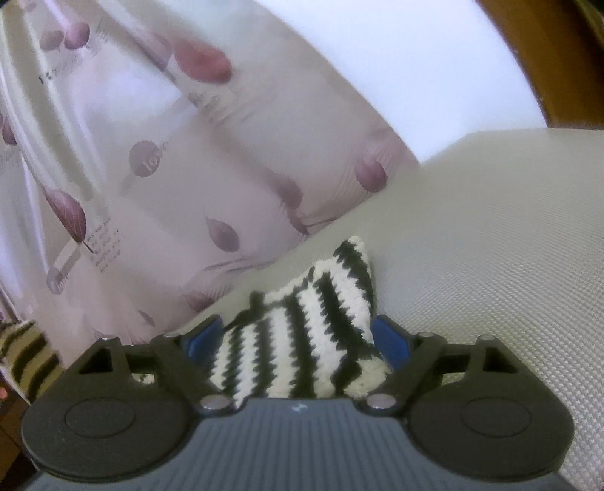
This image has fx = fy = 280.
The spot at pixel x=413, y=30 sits 38.4 centimeters from the camera.
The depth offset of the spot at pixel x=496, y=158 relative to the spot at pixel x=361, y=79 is -13.3 centimeters.
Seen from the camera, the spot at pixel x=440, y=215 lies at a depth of 28.0 centimeters.
